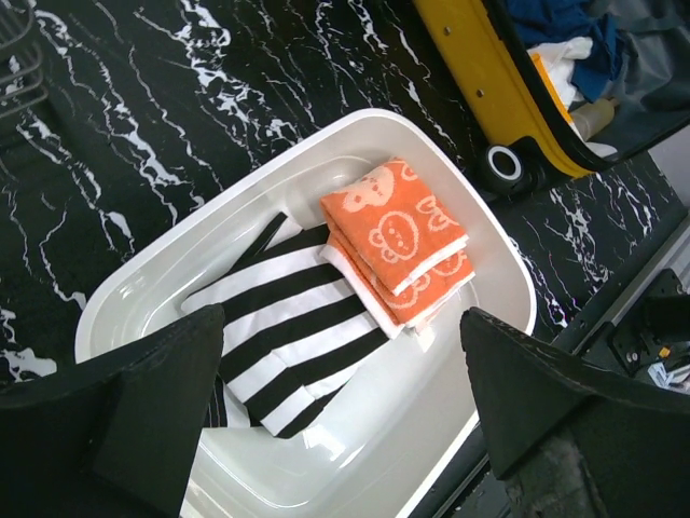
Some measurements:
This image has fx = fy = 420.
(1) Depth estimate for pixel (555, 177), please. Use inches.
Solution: Close to 19.9 inches.
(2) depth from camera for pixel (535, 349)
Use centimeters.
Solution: About 10.2 centimeters.
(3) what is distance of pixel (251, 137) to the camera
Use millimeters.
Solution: Roughly 426 millimeters.
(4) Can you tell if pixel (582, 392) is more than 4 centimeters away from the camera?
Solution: yes
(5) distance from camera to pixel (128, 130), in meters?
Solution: It's roughly 0.380 meters from the lens.
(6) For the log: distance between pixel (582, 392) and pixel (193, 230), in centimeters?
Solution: I get 28.5 centimeters.
